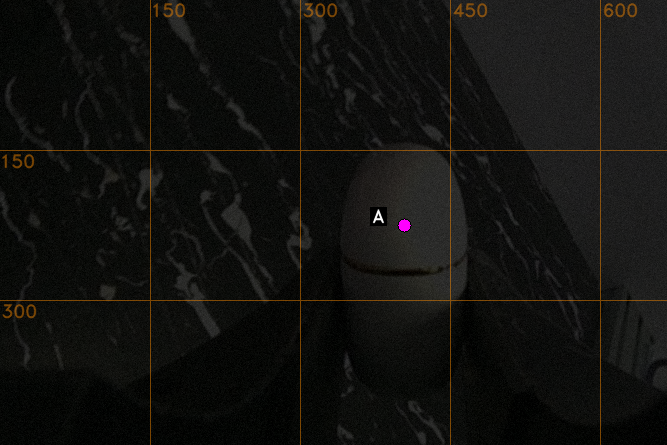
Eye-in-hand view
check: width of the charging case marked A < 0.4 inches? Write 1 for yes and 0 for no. 0
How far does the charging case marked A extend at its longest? roughly 1.8 inches
